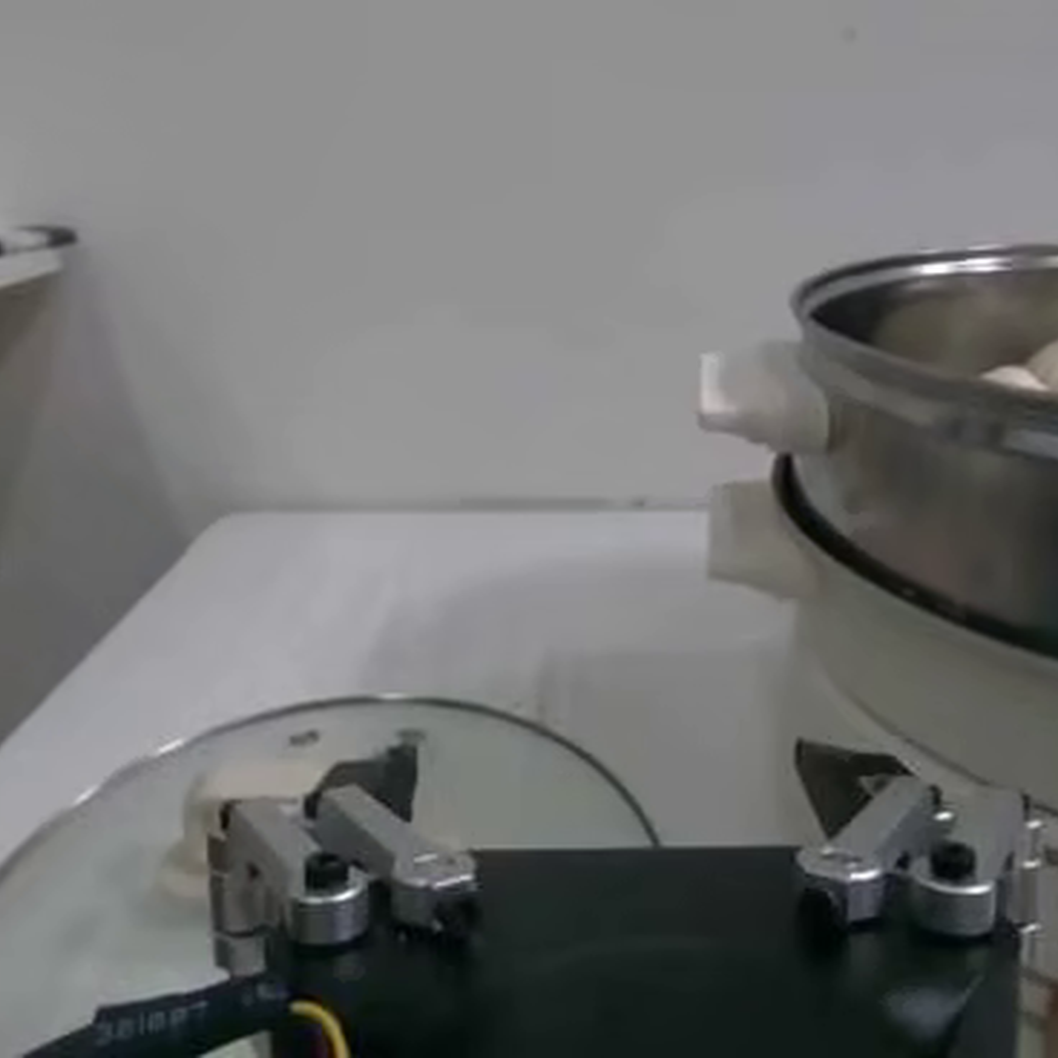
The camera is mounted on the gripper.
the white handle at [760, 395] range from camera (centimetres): 34
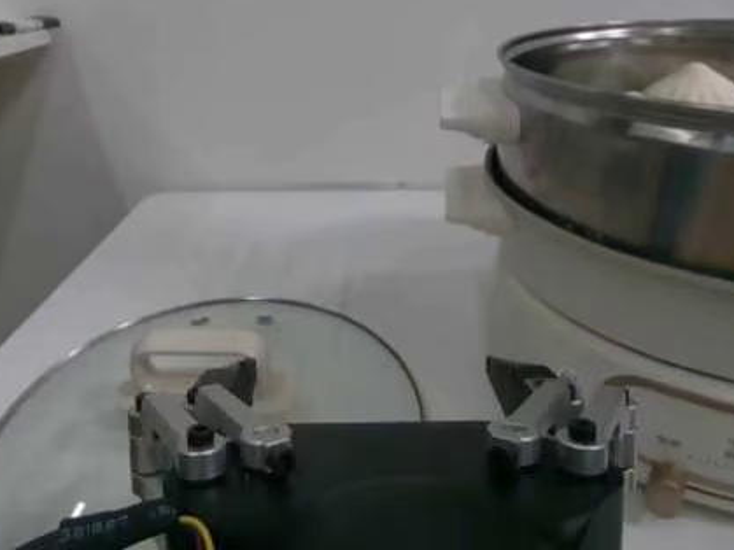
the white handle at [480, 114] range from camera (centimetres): 33
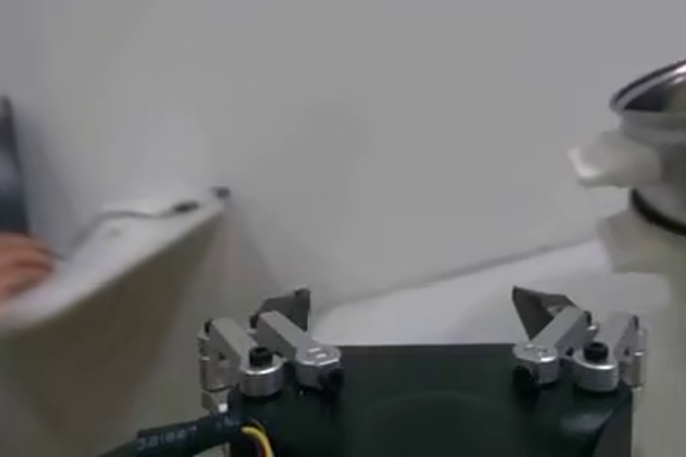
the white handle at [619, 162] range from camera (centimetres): 31
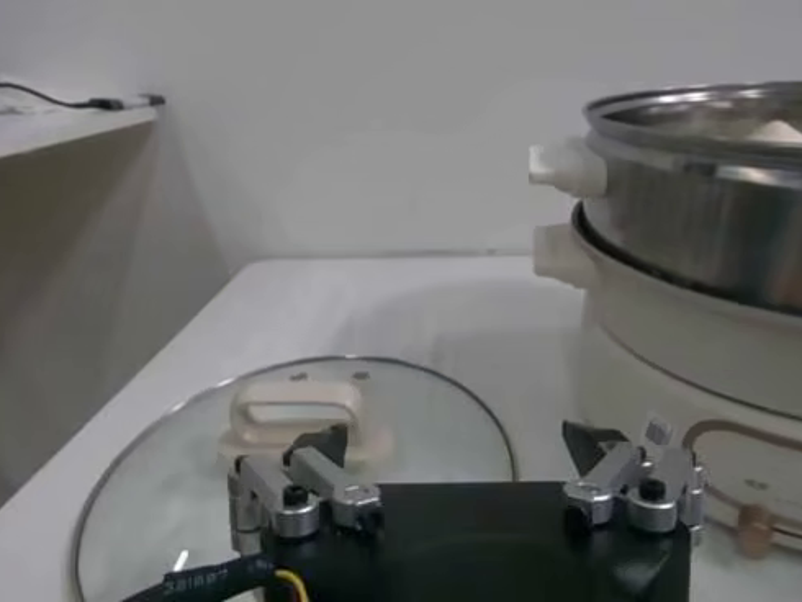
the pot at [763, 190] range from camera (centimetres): 22
